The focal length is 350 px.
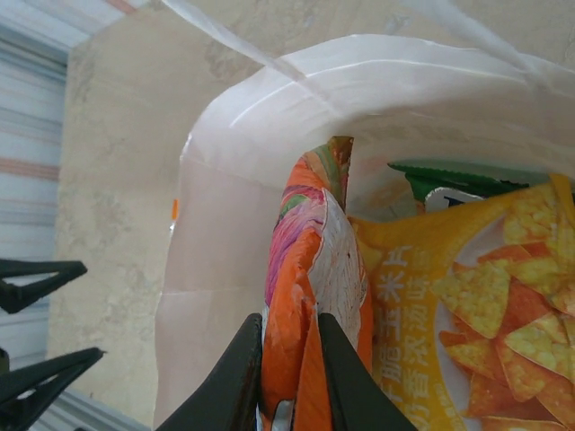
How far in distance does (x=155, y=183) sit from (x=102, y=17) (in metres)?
0.373

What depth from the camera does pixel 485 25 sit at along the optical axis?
0.314 m

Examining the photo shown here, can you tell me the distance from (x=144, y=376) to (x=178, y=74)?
18.70 inches

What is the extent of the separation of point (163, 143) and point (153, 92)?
0.101 m

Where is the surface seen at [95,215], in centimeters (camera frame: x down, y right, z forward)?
(0.5, -35.8, 66.4)

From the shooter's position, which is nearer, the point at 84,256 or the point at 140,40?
the point at 140,40

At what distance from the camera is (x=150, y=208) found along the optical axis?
568 mm

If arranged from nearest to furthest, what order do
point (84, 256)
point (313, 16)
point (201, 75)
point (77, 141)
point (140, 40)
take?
point (313, 16) < point (201, 75) < point (140, 40) < point (84, 256) < point (77, 141)

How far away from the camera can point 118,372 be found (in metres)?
0.583

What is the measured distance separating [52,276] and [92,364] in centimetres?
9.1

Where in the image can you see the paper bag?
(269, 90)

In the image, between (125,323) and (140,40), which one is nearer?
(125,323)

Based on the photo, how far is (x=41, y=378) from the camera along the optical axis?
0.236 metres

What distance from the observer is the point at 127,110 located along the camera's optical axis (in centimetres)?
63.1

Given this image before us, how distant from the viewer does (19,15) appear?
0.676 m

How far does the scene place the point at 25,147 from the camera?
77.1 centimetres

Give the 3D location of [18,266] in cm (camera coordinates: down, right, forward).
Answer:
(4.2, -21.4, 28.2)

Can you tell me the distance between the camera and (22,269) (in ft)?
0.923
